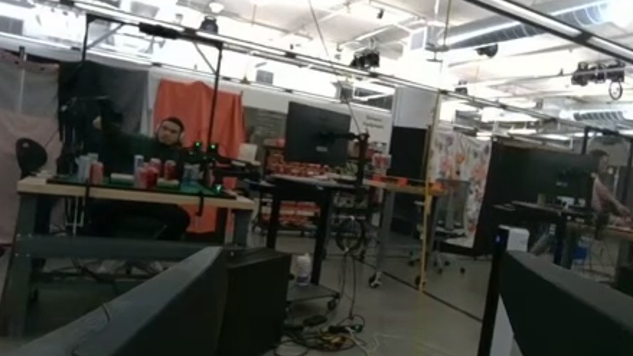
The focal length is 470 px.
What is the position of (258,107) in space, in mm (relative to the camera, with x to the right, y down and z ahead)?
(-563, -691, 4608)

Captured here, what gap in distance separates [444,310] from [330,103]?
2.592m

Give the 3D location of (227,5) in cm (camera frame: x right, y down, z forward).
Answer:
(-88.2, -171.0, 465.1)

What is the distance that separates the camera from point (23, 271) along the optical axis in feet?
7.019

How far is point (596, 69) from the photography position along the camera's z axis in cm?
496.3

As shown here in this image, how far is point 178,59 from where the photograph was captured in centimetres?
403.6

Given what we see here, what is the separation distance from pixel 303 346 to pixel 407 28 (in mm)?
3436

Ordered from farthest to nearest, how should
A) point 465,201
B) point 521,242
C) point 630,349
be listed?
point 465,201
point 521,242
point 630,349

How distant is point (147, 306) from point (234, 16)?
16.786 feet

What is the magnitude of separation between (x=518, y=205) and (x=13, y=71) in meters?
4.049

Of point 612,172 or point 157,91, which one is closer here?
point 157,91

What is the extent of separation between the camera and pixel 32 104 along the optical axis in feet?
12.395

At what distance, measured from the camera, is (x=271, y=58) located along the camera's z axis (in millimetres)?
4792

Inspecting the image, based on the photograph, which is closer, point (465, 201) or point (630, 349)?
point (630, 349)

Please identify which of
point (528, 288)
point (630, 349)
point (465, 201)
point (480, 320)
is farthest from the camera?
point (465, 201)

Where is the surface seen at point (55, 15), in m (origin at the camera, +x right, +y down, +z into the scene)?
(-2.278, -1.423, 4.103)

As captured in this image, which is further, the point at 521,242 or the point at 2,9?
the point at 2,9

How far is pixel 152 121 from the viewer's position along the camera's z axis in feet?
11.577

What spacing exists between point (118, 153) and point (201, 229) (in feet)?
2.179

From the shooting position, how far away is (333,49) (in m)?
5.132

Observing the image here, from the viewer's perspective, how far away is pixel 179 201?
1873mm

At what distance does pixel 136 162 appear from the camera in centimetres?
199.1
